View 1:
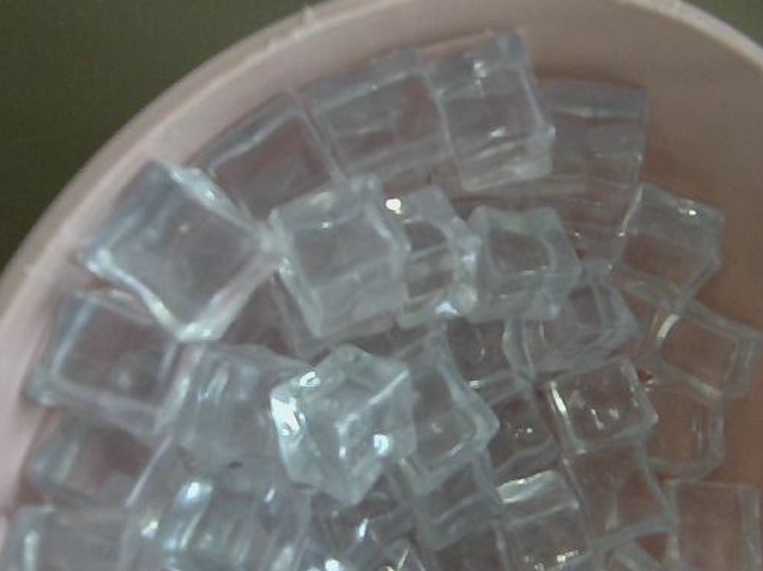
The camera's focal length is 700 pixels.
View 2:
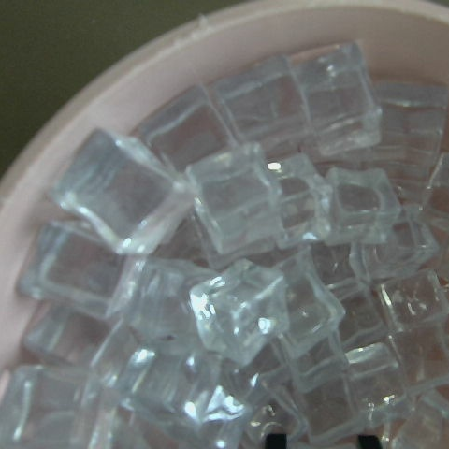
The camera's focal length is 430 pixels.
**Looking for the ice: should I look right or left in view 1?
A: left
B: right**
A

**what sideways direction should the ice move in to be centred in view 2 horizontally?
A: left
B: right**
B

